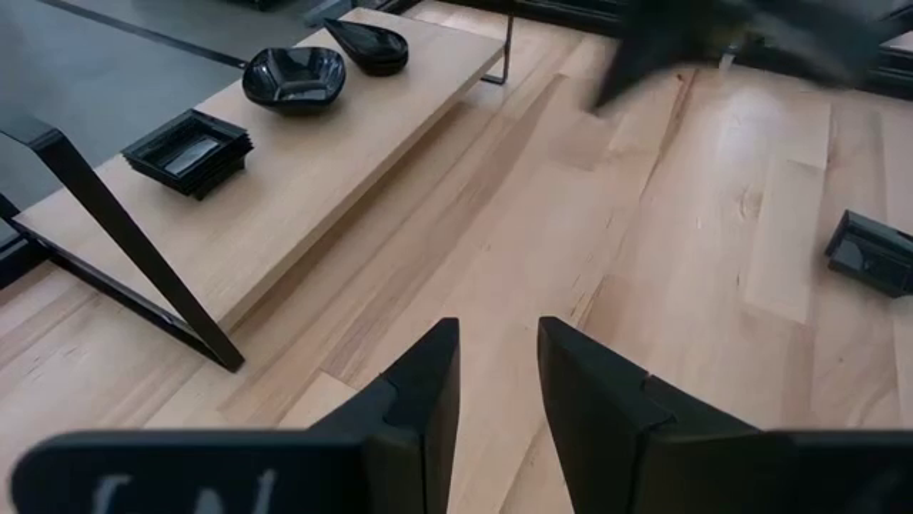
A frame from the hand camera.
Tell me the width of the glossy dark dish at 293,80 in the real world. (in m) About 0.087 m.
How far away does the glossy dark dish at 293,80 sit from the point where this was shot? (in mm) About 388 mm.
